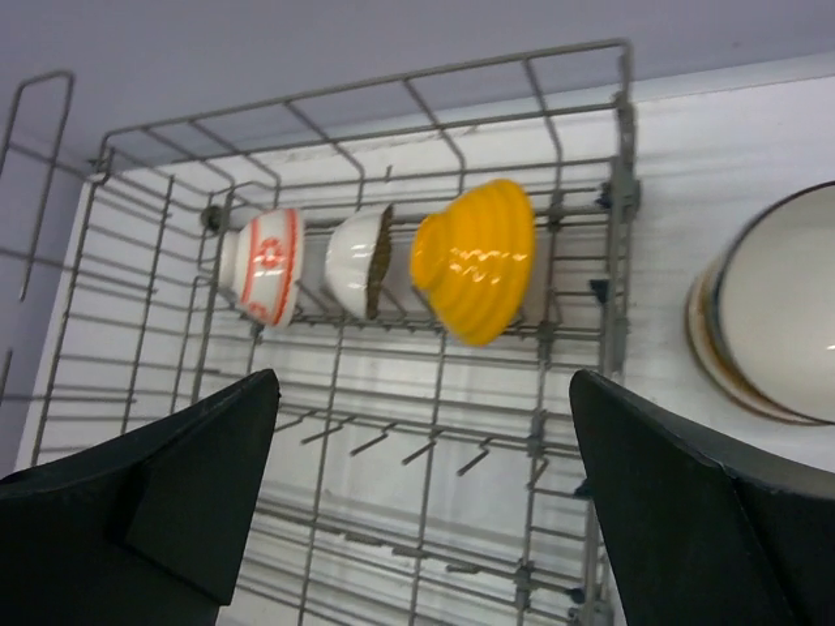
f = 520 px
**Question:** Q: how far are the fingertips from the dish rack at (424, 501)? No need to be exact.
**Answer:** Approximately 34 cm

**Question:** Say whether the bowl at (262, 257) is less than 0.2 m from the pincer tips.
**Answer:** No

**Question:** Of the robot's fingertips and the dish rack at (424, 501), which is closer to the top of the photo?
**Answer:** The robot's fingertips

